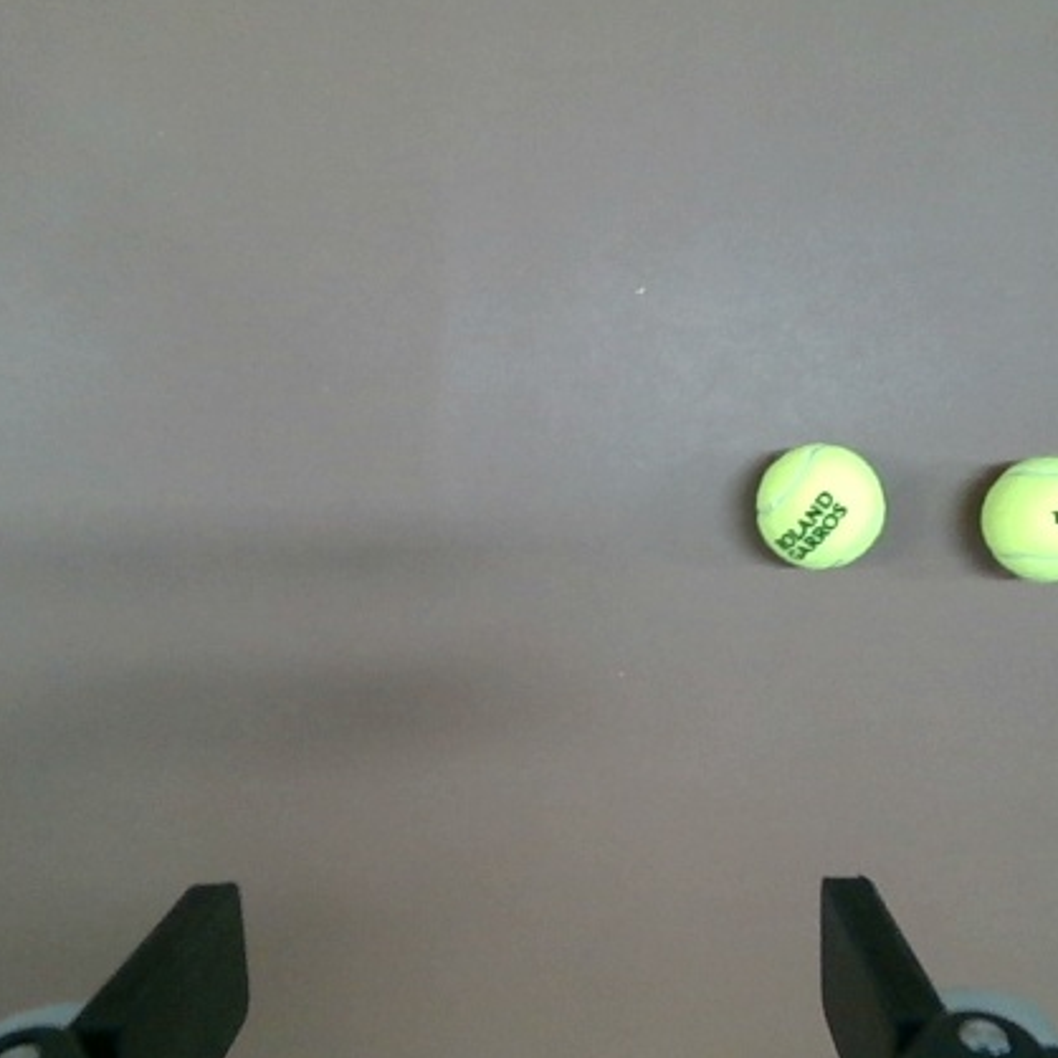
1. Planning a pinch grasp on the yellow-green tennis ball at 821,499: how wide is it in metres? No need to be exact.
0.07
